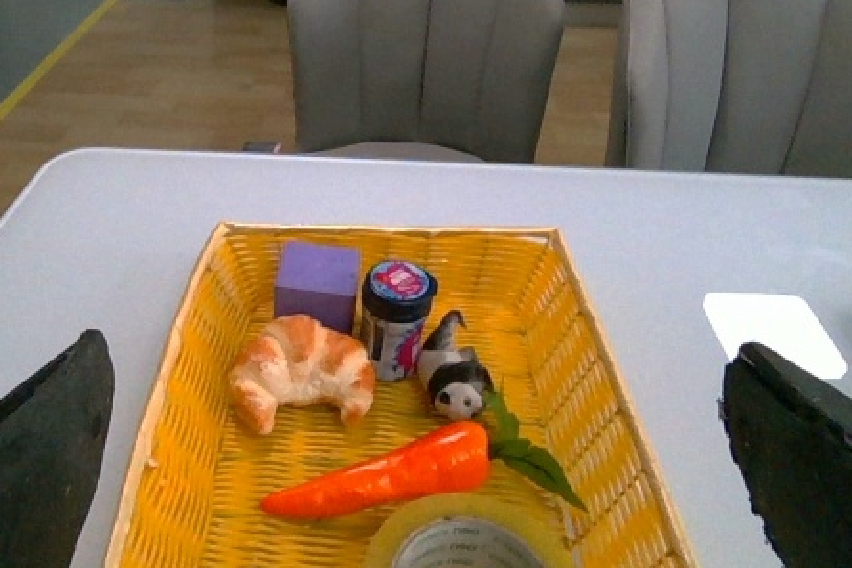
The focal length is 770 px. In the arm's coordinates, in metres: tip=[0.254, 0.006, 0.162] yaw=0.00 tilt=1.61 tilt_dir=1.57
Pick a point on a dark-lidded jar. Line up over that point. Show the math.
Dark-lidded jar: at (399, 318)
Where the gripper would land: below the picture
Gap right in the picture ≈ 0.036 m
Gap up in the picture ≈ 0.328 m
Picture right, in the arm's axes = (cos(yaw), sin(yaw)) = (cos(0.00), sin(0.00)) = (1.000, 0.000)
Picture up, in the arm's axes = (-sin(yaw), cos(yaw)) = (0.000, 1.000)
Move = gap right × picture right + gap up × picture up = 0.036 × (1.000, 0.000) + 0.328 × (0.000, 1.000) = (0.036, 0.328) m
Target = tip + move = (0.254, 0.006) + (0.036, 0.328) = (0.290, 0.334) m
Length of the move = √(0.036² + 0.328²) = 0.330 m
Lined up already (within 0.02 m)? 0.330 ≥ 0.02, so no
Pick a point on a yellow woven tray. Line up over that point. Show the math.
Yellow woven tray: at (161, 502)
Where the gripper would land: below the picture
Gap right in the picture ≈ -0.097 m
Gap up in the picture ≈ 0.206 m
Picture right, in the arm's axes = (cos(yaw), sin(yaw)) = (cos(0.00), sin(0.00)) = (1.000, 0.000)
Picture up, in the arm's axes = (-sin(yaw), cos(yaw)) = (0.000, 1.000)
Move = gap right × picture right + gap up × picture up = -0.097 × (1.000, 0.000) + 0.206 × (0.000, 1.000) = (-0.097, 0.206) m
Target = tip + move = (0.254, 0.006) + (-0.097, 0.206) = (0.157, 0.212) m
Length of the move = √((-0.097)² + 0.206²) = 0.228 m
Lined up already (within 0.02 m)? 0.228 ≥ 0.02, so no
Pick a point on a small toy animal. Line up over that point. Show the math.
Small toy animal: at (456, 387)
Where the gripper would land: below the picture
Gap right in the picture ≈ 0.075 m
Gap up in the picture ≈ 0.305 m
Picture right, in the arm's axes = (cos(yaw), sin(yaw)) = (cos(0.00), sin(0.00)) = (1.000, 0.000)
Picture up, in the arm's axes = (-sin(yaw), cos(yaw)) = (0.000, 1.000)
Move = gap right × picture right + gap up × picture up = 0.075 × (1.000, 0.000) + 0.305 × (0.000, 1.000) = (0.075, 0.305) m
Target = tip + move = (0.254, 0.006) + (0.075, 0.305) = (0.329, 0.311) m
Length of the move = √(0.075² + 0.305²) = 0.314 m
Lined up already (within 0.02 m)? 0.314 ≥ 0.02, so no
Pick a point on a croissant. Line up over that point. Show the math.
Croissant: at (301, 371)
Where the gripper would land: below the picture
Gap right in the picture ≈ -0.026 m
Gap up in the picture ≈ 0.312 m
Picture right, in the arm's axes = (cos(yaw), sin(yaw)) = (cos(0.00), sin(0.00)) = (1.000, 0.000)
Picture up, in the arm's axes = (-sin(yaw), cos(yaw)) = (0.000, 1.000)
Move = gap right × picture right + gap up × picture up = -0.026 × (1.000, 0.000) + 0.312 × (0.000, 1.000) = (-0.026, 0.312) m
Target = tip + move = (0.254, 0.006) + (-0.026, 0.312) = (0.228, 0.318) m
Length of the move = √((-0.026)² + 0.312²) = 0.313 m
Lined up already (within 0.02 m)? 0.313 ≥ 0.02, so no
